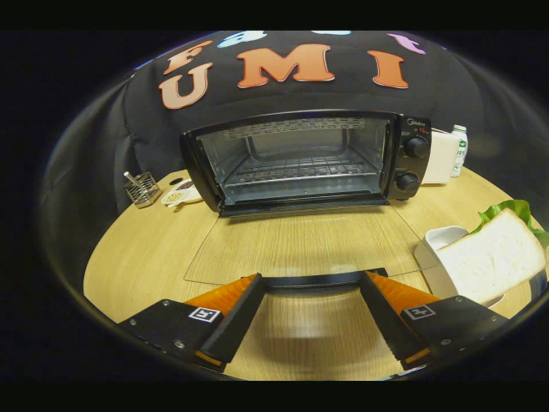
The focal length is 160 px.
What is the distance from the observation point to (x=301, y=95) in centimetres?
52.3

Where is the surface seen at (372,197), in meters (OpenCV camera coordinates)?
(0.199, -0.020, 0.272)

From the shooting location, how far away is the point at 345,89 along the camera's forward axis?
0.452 meters

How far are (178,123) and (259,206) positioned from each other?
2.537 ft

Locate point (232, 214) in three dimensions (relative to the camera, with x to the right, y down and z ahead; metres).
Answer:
(-0.090, 0.019, 0.337)

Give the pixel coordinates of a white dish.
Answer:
(438, 240)

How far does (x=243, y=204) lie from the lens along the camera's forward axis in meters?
0.344

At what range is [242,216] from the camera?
341mm

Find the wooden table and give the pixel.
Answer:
(135,257)

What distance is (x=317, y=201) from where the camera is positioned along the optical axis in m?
0.307

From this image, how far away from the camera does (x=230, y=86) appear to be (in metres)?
0.524

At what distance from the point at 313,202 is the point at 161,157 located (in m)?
1.017

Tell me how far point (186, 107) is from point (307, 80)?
0.629 meters

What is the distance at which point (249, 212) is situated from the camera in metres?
0.333

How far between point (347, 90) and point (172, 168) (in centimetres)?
108.3

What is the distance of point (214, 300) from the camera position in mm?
94
